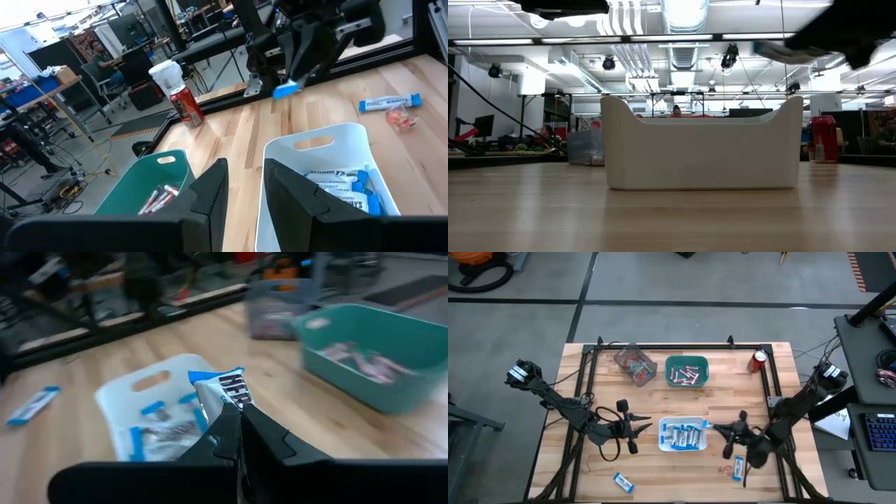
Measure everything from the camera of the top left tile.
<question>Is the point at (342, 159) or the point at (66, 201) the nearer one?</question>
<answer>The point at (342, 159) is closest.</answer>
<question>Estimate the distance between the camera and the white bin at (280, 150).</question>
<answer>Depth: 0.353 metres.</answer>
<question>Compare the point at (346, 226) with the point at (95, 212): which one is closer to the camera?</question>
<answer>The point at (346, 226).</answer>
<question>How far is the point at (66, 201) located from the white bin at (280, 150)?</question>
<answer>Looks like 3.123 metres.</answer>
